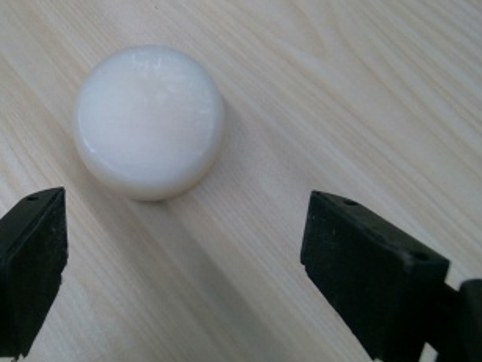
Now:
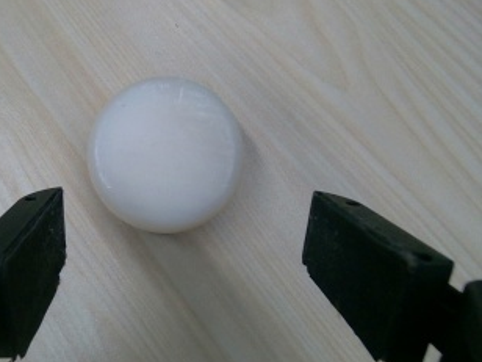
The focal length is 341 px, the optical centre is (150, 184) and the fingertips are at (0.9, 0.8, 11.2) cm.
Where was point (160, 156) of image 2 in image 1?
[142, 119]
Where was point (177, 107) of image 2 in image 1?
[156, 72]
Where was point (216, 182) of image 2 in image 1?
[198, 140]
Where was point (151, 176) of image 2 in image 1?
[133, 138]
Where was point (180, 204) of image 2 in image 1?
[164, 164]
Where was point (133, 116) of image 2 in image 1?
[114, 82]
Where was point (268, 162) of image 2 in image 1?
[251, 129]
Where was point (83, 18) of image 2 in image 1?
[66, 5]
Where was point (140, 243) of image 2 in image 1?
[129, 215]
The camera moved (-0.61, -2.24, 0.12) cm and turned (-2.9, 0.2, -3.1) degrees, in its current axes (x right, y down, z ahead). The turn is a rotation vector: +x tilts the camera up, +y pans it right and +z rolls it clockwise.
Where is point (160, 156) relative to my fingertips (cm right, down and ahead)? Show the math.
Same point in image 1: (142, 119)
Lens distortion: small
Corrected for the turn = (142, 119) rotated by (2.9, -0.2, 3.1) degrees = (145, 101)
Disparity in y = 101 - 156 = -55 px
Pixels from centre = 101 - 184 = -83 px
Depth = (focal length × move down - pixels from centre × move ahead) / disparity = (341 × (-2.24) - (-83) × 0.12) / (-55) = (-763.84 - (-9.96)) / (-55) = -753.88 / (-55) = 13.7 cm
Right of the camera = (x - centre x) × depth / focal length = (160 - 150) × 13.7 / 341 = 0.4 cm
Down from the camera = (y - centre y) × depth / focal length = (156 - 184) × 13.7 / 341 = -1.1 cm
Offset = (right, down, depth) - fingertips = (0.4, -1.1, 13.7) - (0.9, 0.8, 11.2) = (-0.5, -1.9, 2.5) cm
Is that point where the fingertips would close? no
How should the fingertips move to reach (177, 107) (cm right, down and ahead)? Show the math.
Same point in image 1: (156, 72)
Lens distortion: small
Corrected for the turn = (156, 72) rotated by (2.9, -0.2, 3.1) degrees = (162, 53)
Disparity in y = 53 - 107 = -54 px
Pixels from centre = 53 - 184 = -131 px
Depth = (focal length × move down - pixels from centre × move ahead) / disparity = (341 × (-2.24) - (-131) × 0.12) / (-54) = (-763.84 - (-15.72)) / (-54) = -748.12 / (-54) = 13.9 cm
Right of the camera = (x - centre x) × depth / focal length = (177 - 150) × 13.9 / 341 = 1.1 cm
Down from the camera = (y - centre y) × depth / focal length = (107 - 184) × 13.9 / 341 = -3.1 cm
Offset = (right, down, depth) - fingertips = (1.1, -3.1, 13.9) - (0.9, 0.8, 11.2) = (0.2, -3.9, 2.7) cm
Is that point where the fingertips would close? no
